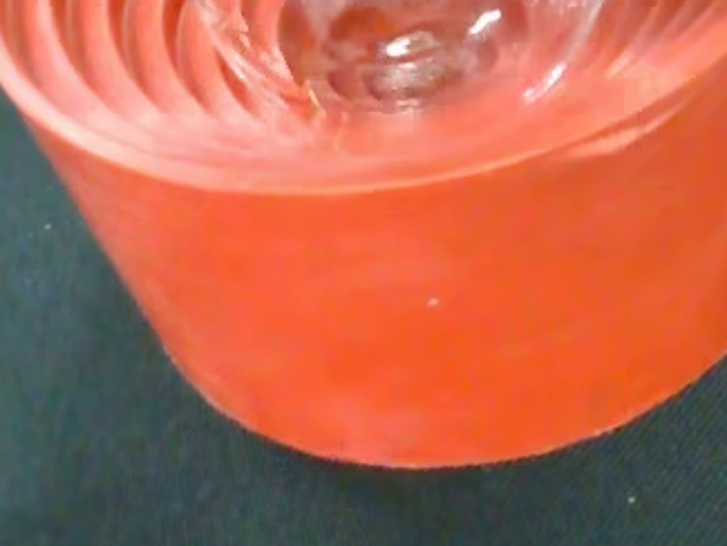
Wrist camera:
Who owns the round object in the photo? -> Can't tell from the photo
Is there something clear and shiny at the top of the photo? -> Yes, there is.
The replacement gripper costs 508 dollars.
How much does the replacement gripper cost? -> The replacement gripper costs 508 dollars.
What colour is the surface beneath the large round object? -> Dark green-grey
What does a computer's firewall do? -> Filters network traffic
Estimate depth: the spot at [439, 278]. -> roughly 12.9 centimeters
